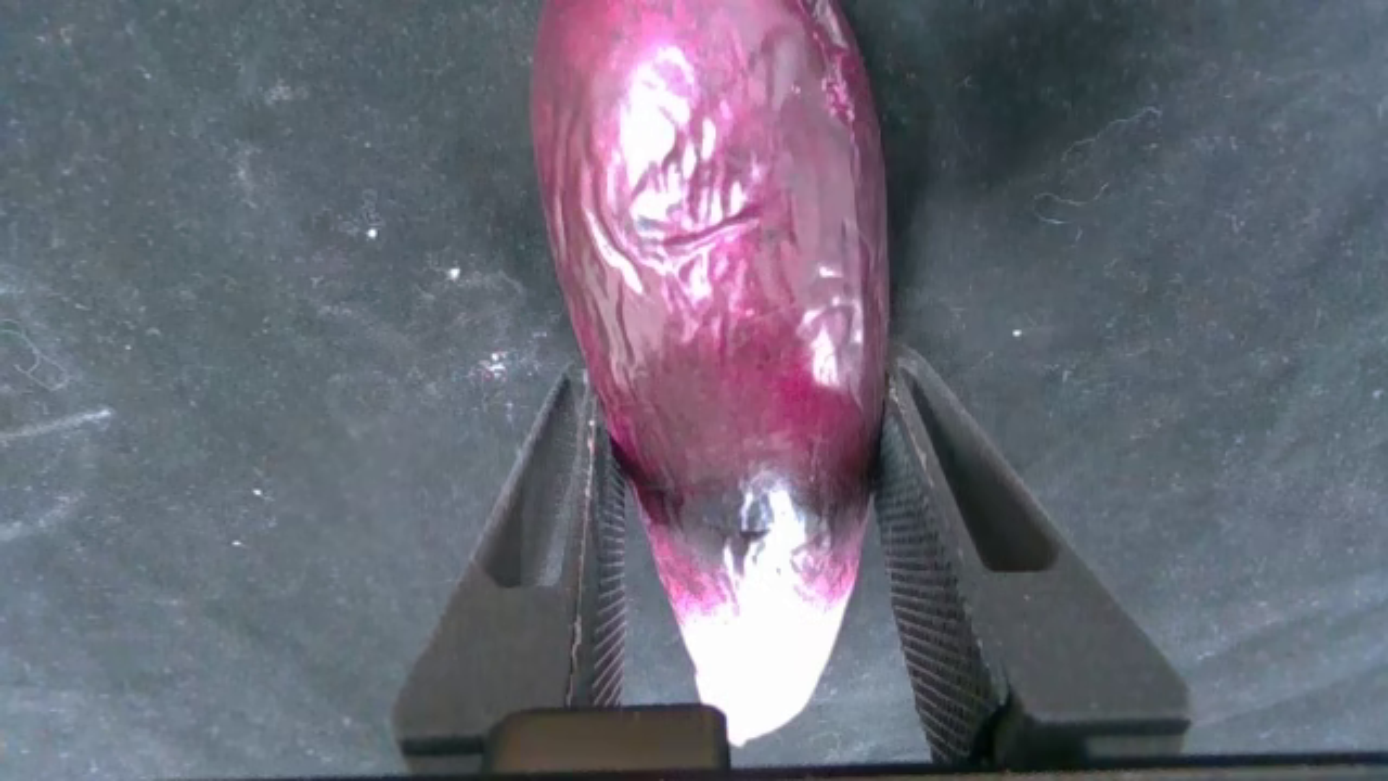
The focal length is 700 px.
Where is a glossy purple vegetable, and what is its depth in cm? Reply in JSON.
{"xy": [716, 239], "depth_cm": 7.8}
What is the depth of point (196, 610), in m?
0.147
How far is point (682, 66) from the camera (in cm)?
7.1
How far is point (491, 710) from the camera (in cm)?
6.9
